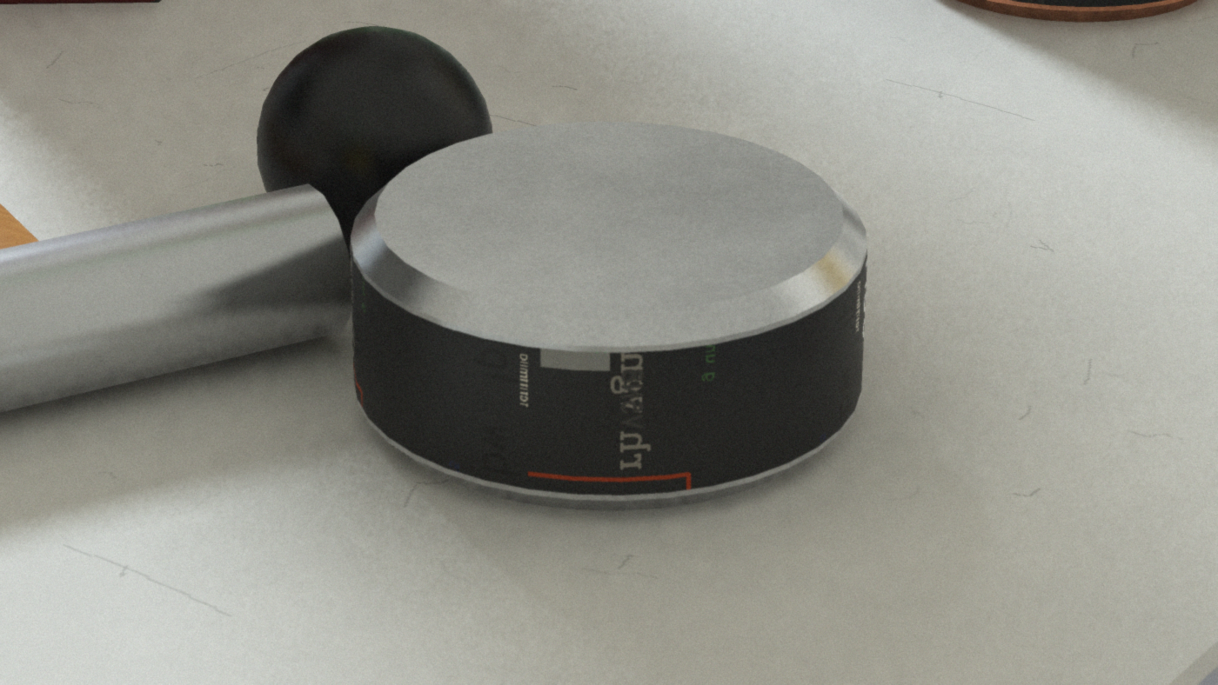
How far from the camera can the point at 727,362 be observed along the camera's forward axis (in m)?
0.553

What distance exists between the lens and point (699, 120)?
0.710 meters

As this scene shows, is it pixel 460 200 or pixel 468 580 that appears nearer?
pixel 468 580

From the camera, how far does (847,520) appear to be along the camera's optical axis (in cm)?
56.2

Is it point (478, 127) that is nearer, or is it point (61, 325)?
point (61, 325)

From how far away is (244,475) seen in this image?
57.3 cm

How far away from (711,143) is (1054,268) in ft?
0.254

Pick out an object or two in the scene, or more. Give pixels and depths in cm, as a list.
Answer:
- can [608,314]: 54.8 cm

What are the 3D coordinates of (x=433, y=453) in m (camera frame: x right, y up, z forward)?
(-0.028, -0.018, 0.566)

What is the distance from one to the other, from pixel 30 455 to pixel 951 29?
0.846 feet

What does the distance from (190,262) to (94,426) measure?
1.24 inches

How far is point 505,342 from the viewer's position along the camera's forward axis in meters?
0.550

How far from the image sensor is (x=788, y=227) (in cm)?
57.8

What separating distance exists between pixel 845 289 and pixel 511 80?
177mm

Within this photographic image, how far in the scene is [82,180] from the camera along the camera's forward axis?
68.0cm

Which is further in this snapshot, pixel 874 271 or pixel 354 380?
pixel 874 271

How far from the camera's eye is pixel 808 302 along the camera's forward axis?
560 mm

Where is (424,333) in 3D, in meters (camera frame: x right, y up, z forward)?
(-0.029, 0.001, 0.558)
